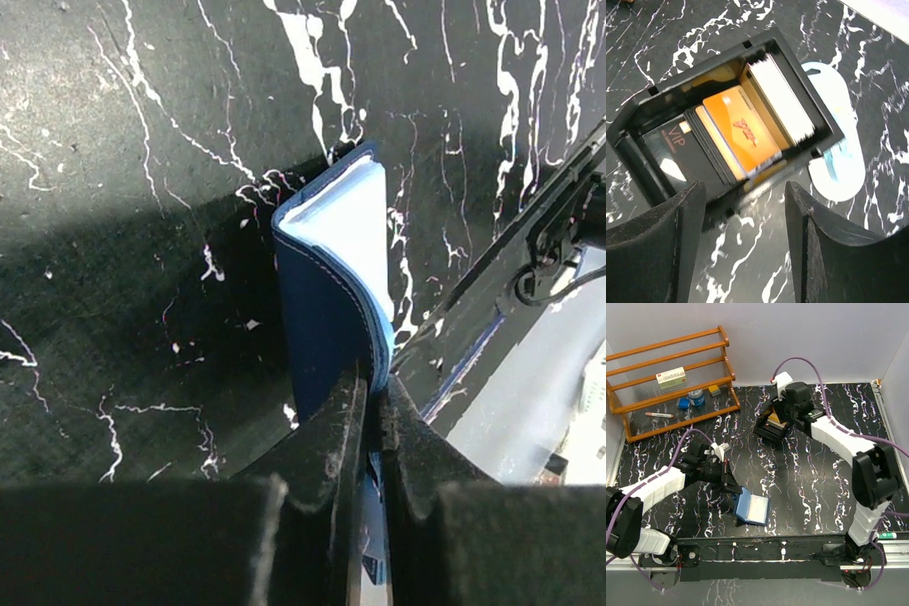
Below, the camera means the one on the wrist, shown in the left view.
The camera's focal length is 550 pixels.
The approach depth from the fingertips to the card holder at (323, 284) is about 0.9 in.
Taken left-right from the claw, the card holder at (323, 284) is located 0.5 in left.
